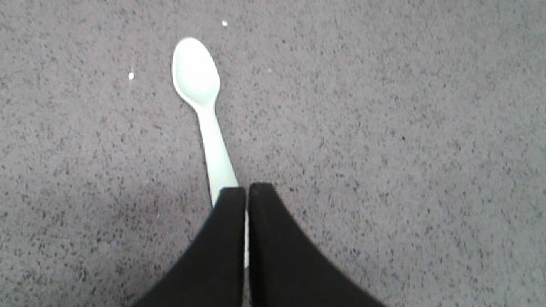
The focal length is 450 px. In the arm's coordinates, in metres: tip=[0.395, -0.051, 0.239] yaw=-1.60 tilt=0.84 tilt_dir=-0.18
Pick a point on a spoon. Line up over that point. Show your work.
Spoon: at (195, 75)
Spot straight below the gripper: (191, 273)
Error right in the image ≈ -0.005 m
Error up in the image ≈ 0.129 m
Image right, in the arm's axes = (cos(yaw), sin(yaw)) = (cos(-1.60), sin(-1.60)) = (-0.029, -1.000)
Image up, in the arm's axes = (-sin(yaw), cos(yaw)) = (1.000, -0.029)
Move = error right × image right + error up × image up = -0.005 × (-0.029, -1.000) + 0.129 × (1.000, -0.029) = (0.129, 0.001) m
Target = tip + move = (0.395, -0.051) + (0.129, 0.001) = (0.524, -0.050) m
Length of the move = √(0.129² + 0.001²) = 0.129 m
Lined up to begin with (within 0.02 m)? 0.129 ≥ 0.02, so no
